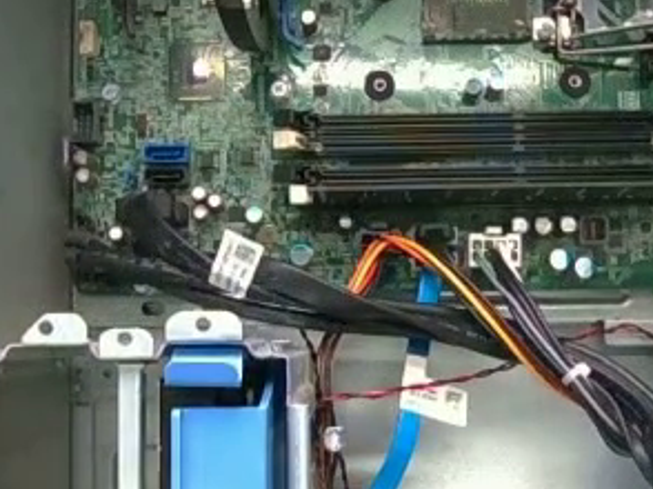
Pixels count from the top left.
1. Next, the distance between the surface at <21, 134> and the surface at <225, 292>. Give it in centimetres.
7.8cm
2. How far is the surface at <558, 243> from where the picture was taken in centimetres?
33.2cm
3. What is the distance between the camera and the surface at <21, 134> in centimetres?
26.9cm
